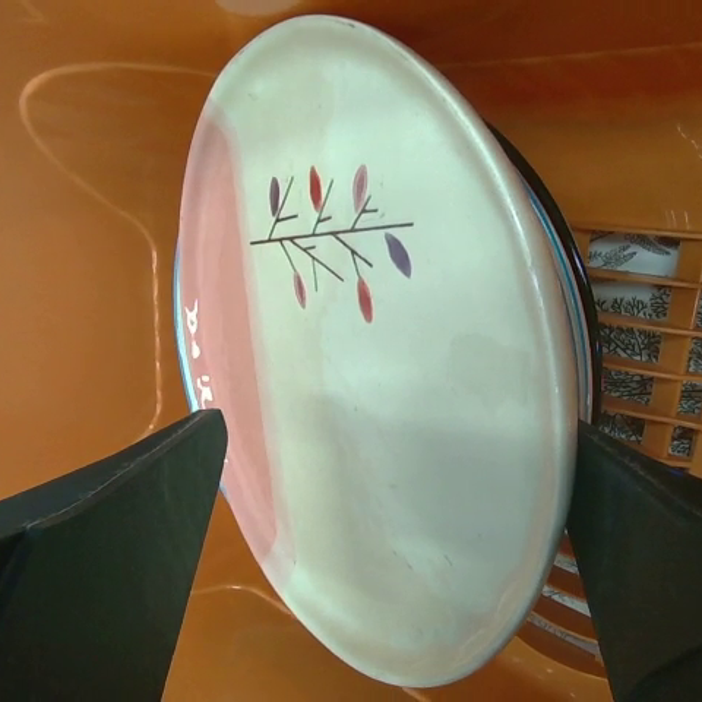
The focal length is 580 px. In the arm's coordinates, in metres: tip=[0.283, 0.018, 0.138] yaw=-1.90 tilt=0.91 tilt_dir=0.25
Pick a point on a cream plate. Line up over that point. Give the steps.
Cream plate: pixel (375, 332)
Going straight down, the gripper lands at: (430, 408)
Error right in the picture ≈ -0.023 m
Error up in the picture ≈ 0.021 m
Picture right, in the arm's axes = (cos(yaw), sin(yaw)) = (cos(-1.90), sin(-1.90)) = (-0.323, -0.946)
Picture up, in the arm's axes = (-sin(yaw), cos(yaw)) = (0.946, -0.323)
Move = error right × picture right + error up × picture up = -0.023 × (-0.323, -0.946) + 0.021 × (0.946, -0.323) = (0.027, 0.015) m
Goal = tip + move = (0.283, 0.018) + (0.027, 0.015) = (0.310, 0.033) m
Length of the move = √(0.027² + 0.015²) = 0.031 m
Lined up to begin with (within 0.02 m)? 0.031 ≥ 0.02, so no
